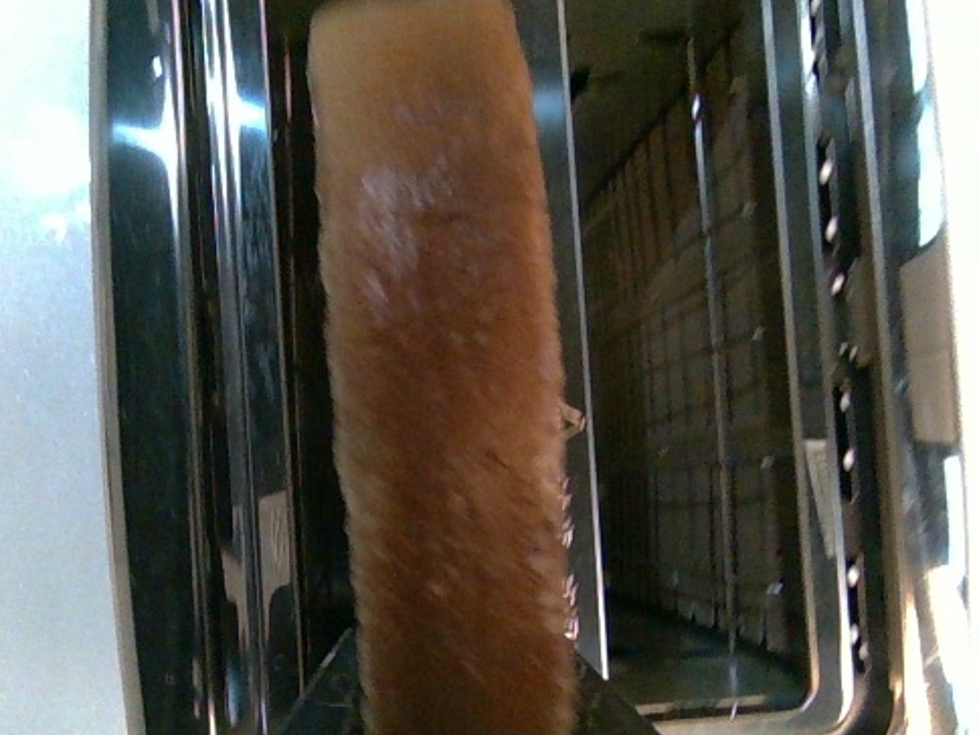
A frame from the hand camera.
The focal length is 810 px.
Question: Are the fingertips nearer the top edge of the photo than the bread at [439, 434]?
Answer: No.

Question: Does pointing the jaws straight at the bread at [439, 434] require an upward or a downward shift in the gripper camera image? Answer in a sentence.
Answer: In the camera picture, the vertical way to aim at the bread at [439, 434] is up.

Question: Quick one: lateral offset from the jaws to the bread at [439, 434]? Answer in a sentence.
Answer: Measured left/right from the fingertips, the bread at [439, 434] sits 0.003 metres left.

